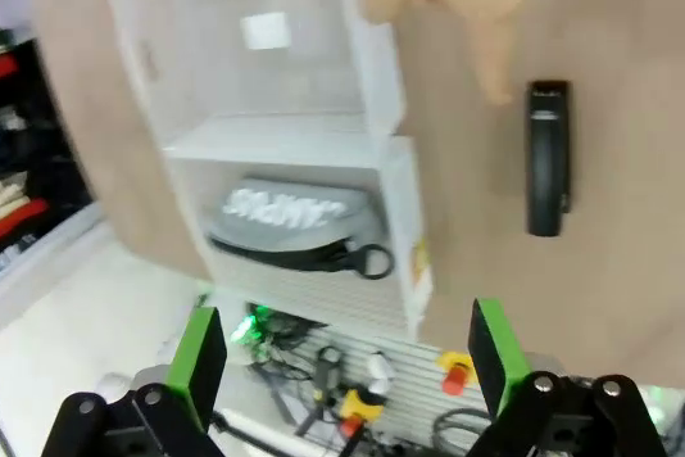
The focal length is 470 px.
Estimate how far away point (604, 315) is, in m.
0.409
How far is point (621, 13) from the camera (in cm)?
27.8
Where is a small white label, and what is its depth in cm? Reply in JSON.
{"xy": [267, 31], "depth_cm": 44.8}
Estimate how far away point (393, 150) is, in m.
0.400
